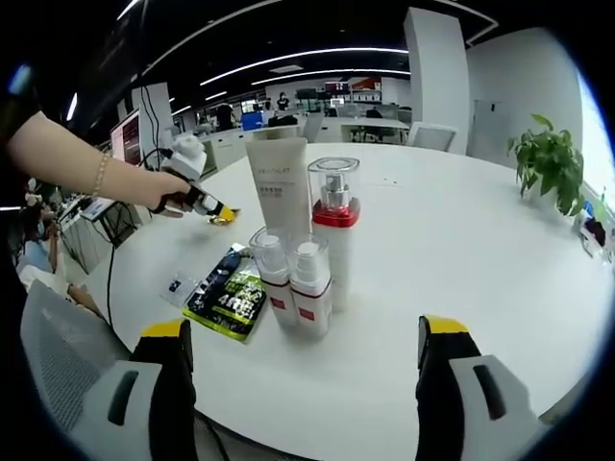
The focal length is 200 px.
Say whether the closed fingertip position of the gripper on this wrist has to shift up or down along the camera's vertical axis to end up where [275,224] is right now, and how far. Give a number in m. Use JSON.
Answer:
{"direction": "up", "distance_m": 0.063}

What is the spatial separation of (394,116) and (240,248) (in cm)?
405.2

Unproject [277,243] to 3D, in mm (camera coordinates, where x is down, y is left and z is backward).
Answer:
(9, 22, -157)

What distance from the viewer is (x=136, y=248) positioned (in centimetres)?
39.9

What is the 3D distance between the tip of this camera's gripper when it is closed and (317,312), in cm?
4.3

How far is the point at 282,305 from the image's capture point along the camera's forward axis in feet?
0.614

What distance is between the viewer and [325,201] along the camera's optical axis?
16.8 cm

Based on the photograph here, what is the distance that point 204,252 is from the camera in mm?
358

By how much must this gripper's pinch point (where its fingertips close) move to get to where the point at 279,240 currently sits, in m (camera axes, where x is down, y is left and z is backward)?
(-0.048, 0.032, -0.032)

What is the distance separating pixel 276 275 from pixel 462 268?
287mm

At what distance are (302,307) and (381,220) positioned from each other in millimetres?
274

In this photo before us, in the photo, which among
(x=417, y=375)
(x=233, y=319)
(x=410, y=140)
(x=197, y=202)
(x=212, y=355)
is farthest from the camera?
(x=410, y=140)

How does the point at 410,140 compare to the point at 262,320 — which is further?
the point at 410,140

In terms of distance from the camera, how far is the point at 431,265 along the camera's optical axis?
26.6cm

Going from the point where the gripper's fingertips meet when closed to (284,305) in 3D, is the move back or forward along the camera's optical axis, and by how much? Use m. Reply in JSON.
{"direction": "forward", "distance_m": 0.058}

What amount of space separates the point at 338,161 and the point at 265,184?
0.070 meters

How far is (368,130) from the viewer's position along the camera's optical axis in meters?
3.123

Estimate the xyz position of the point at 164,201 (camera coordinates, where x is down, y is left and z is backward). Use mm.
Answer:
(-55, 253, -301)

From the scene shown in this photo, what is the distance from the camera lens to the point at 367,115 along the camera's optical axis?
3066mm

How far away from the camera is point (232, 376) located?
167 mm

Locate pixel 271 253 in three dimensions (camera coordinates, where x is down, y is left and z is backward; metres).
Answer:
(0.017, 0.026, -0.157)

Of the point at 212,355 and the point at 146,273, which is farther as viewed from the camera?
the point at 146,273

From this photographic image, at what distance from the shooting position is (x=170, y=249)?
0.379 metres

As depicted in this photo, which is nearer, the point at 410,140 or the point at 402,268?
the point at 402,268

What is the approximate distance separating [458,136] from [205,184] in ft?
9.745

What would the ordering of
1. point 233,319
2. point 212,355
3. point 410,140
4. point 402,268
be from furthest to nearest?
1. point 410,140
2. point 402,268
3. point 233,319
4. point 212,355

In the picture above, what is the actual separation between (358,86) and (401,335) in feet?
20.943
